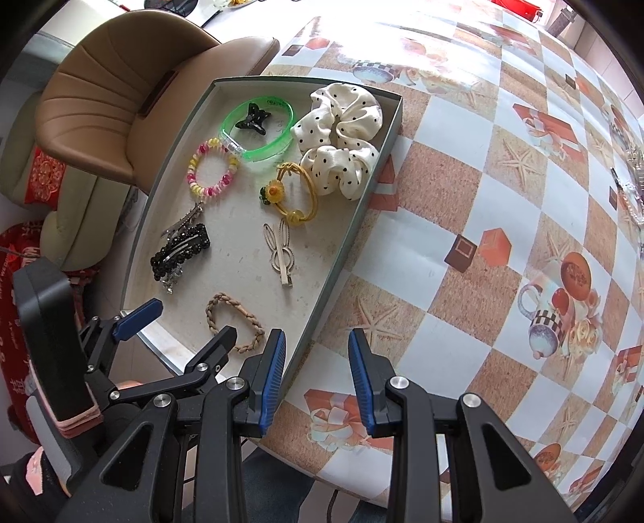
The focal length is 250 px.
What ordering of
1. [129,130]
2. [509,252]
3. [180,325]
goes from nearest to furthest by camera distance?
1. [509,252]
2. [180,325]
3. [129,130]

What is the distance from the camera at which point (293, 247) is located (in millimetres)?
198

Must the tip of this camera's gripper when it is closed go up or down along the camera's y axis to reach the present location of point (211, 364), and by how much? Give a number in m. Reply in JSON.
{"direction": "down", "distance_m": 0.021}

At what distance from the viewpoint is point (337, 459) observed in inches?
7.15

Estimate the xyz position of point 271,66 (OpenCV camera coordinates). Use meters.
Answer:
(-0.054, -0.255, 0.220)

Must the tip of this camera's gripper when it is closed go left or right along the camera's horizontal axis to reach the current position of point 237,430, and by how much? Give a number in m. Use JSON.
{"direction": "left", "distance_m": 0.025}

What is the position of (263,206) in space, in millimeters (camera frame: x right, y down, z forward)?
(-45, -58, 206)

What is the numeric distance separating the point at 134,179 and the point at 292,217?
1.853 feet

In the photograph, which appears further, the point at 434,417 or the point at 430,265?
the point at 430,265

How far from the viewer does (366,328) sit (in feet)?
0.606

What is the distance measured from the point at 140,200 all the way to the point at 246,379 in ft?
4.662

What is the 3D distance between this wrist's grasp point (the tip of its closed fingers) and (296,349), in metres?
0.038

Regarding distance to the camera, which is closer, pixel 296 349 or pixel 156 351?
pixel 296 349

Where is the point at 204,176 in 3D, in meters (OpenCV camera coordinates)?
(-0.116, -0.103, 0.227)

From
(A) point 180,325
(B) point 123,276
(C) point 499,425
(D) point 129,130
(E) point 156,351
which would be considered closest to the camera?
(C) point 499,425

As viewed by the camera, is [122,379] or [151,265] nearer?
[151,265]

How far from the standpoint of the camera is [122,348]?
107.8cm

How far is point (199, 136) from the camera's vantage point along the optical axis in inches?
8.88

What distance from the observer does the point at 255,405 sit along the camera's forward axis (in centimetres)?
7.1

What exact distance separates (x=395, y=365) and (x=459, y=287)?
0.078 meters

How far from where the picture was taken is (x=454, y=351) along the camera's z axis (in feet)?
0.540

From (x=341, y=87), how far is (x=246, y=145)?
4.26 inches

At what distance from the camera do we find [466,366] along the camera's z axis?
0.161 m

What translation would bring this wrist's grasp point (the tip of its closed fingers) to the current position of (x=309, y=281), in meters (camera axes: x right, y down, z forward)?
(-0.006, -0.031, 0.065)

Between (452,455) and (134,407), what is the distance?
156mm

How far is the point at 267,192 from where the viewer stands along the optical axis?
19.6cm

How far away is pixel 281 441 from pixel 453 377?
0.165 metres
